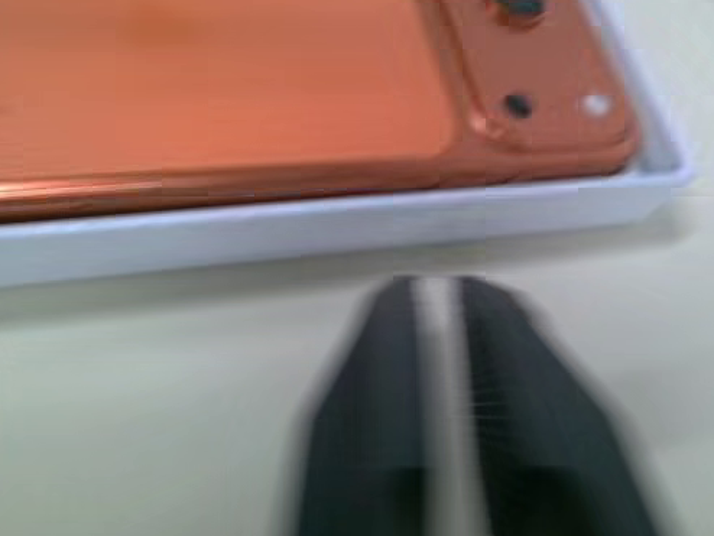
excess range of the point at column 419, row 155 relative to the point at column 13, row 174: 21mm
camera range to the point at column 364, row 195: 116mm
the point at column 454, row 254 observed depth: 132mm
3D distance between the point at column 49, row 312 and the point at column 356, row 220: 61mm
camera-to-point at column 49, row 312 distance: 109mm
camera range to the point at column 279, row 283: 118mm
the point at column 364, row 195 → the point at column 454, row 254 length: 29mm
